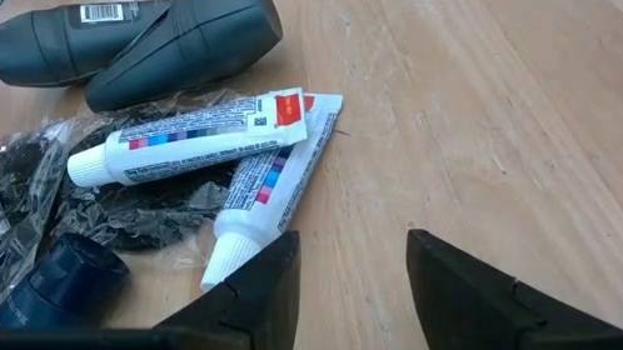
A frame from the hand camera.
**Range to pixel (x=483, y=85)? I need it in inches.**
About 6.8 in from the camera.

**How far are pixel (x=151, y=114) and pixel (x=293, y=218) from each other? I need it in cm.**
My estimate is 10.3 cm.

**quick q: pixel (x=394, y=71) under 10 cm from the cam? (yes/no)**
no

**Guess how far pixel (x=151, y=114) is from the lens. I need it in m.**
The camera is 0.209 m from pixel (x=151, y=114).

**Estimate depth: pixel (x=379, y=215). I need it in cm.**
That's 14.9 cm.

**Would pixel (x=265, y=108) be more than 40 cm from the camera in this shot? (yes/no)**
no

